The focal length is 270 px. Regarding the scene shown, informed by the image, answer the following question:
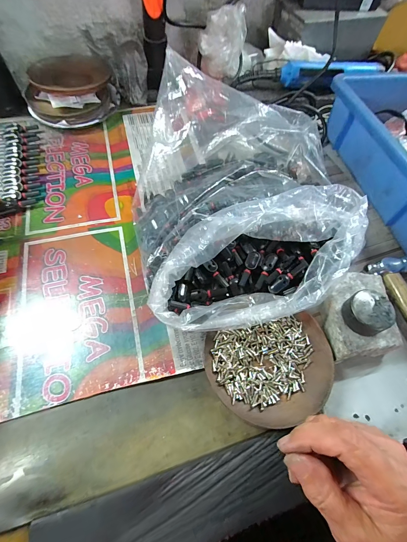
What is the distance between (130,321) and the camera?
27.0 cm

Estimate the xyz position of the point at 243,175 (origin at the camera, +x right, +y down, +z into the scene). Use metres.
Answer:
(0.050, -0.122, 0.347)

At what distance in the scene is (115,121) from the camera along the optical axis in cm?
42.9

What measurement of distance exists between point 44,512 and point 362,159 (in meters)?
0.486

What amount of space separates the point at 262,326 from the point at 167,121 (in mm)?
235

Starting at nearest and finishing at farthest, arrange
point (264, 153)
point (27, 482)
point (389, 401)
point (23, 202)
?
point (27, 482) → point (389, 401) → point (23, 202) → point (264, 153)

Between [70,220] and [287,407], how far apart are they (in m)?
0.305

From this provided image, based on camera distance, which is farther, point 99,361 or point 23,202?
point 23,202

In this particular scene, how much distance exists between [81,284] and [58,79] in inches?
13.22

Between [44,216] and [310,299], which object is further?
[44,216]

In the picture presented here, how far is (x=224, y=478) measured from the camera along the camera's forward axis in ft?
0.669

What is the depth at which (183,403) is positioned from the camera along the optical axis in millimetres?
238

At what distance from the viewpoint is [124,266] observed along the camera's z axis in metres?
0.301

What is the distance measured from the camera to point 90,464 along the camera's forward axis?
0.699 feet

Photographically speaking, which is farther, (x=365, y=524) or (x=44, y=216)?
(x=44, y=216)

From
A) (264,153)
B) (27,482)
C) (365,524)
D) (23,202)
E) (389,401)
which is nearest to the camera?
(365,524)

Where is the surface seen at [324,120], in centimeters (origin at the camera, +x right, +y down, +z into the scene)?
(18.7, -23.3, 42.2)

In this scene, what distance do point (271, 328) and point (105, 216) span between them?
0.761 feet

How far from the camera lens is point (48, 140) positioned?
1.291ft

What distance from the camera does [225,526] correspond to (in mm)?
192

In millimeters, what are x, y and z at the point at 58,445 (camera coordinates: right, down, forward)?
(-115, 139, 217)

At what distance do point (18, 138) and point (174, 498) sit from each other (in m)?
0.452

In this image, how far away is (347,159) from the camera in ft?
1.285
